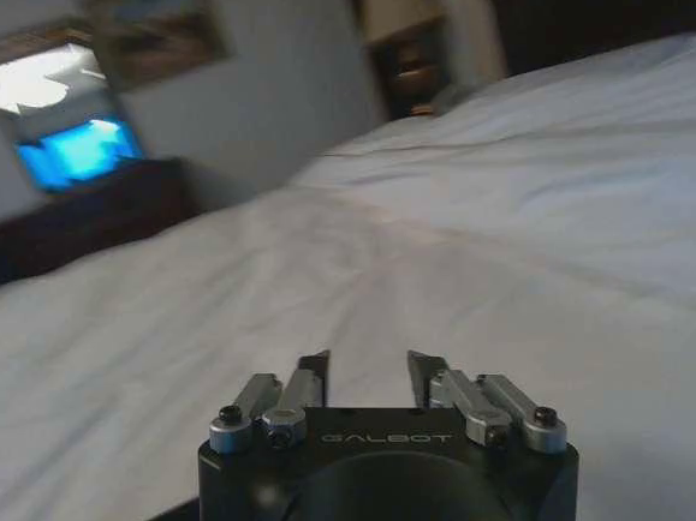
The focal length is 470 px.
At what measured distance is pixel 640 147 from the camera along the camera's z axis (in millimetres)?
402

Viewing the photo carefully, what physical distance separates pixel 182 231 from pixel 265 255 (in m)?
0.666

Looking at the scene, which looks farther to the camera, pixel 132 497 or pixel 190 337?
pixel 190 337

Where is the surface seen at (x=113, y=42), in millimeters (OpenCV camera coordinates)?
(-1529, -1425, 3031)

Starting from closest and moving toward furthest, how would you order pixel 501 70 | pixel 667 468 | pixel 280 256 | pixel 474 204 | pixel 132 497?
pixel 667 468 < pixel 132 497 < pixel 474 204 < pixel 280 256 < pixel 501 70

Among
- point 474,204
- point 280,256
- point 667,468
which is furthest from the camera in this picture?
point 280,256

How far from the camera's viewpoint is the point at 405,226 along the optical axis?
29.17 inches

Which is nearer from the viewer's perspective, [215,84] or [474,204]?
[474,204]

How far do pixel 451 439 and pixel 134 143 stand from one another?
3.502m

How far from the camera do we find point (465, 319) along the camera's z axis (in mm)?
395

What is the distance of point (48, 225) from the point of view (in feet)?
9.019

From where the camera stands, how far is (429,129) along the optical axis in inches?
35.60

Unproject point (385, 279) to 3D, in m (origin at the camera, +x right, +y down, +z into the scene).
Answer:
(0.040, 0.020, 0.510)

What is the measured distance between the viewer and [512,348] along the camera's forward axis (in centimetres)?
33.8

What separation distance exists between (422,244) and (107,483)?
438 mm

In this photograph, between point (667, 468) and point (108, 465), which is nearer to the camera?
point (667, 468)

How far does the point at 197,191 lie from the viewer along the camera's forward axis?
3.381 m

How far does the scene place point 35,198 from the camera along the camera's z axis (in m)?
3.092

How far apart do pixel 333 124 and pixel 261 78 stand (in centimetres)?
61.1

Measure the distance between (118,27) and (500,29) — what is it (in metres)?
2.452

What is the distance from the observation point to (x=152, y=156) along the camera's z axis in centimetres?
324.7

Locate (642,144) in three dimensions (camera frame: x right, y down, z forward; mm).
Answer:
(255, -101, 404)

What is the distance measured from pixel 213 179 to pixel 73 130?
3.062ft
